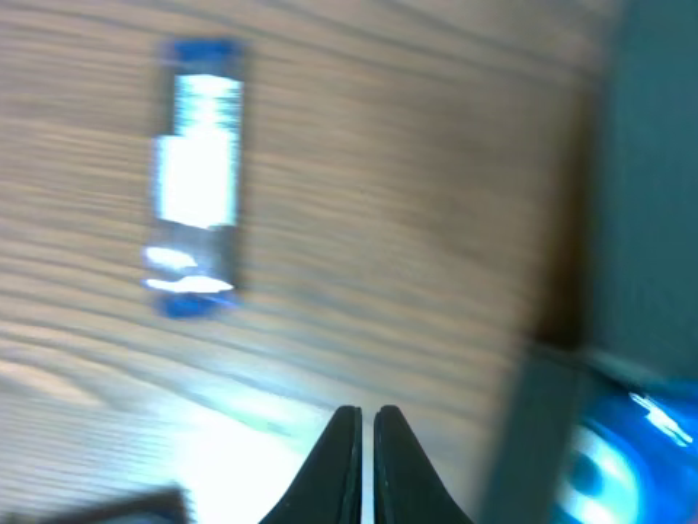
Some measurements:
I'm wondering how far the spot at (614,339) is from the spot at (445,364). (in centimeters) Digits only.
9.2
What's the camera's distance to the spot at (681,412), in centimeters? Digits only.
15.1
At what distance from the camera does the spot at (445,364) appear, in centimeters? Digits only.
23.7
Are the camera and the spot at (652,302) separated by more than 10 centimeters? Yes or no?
yes
